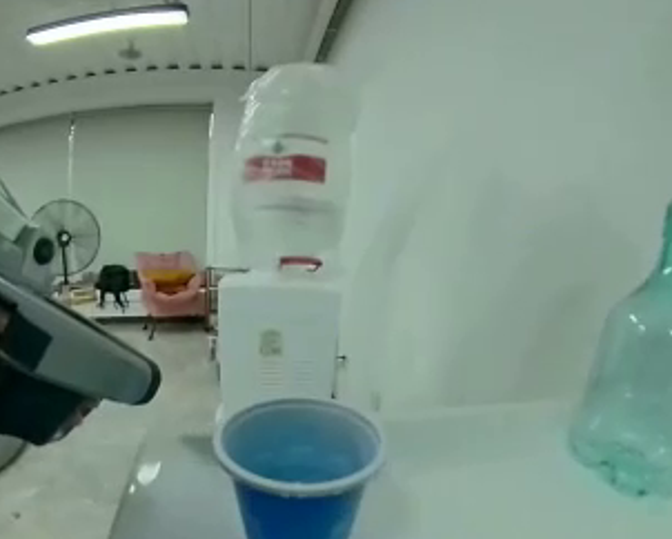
What's the straight distance from the point at x=432, y=288 over to the cup near x=299, y=491? Roughly is fine. Spell it out.

Eight hundred forty-eight millimetres.

How far is the point at x=432, y=288 from where the picture was taken? Roughly is fine. Spell it out.

Nine hundred one millimetres.

Please determine whether the point at x=114, y=123 is closer to the camera than the cup near x=299, y=491.

No.

Determine whether the point at x=239, y=402 is positioned at a distance of less than 1000 millimetres from the camera.

Yes.

Estimate depth: the point at x=468, y=90. Roughly is fine. Spell it out.

Eight hundred eighteen millimetres.

Depth reading at the point at x=208, y=513? Roughly is fine. Spell it out.

One hundred forty-four millimetres.

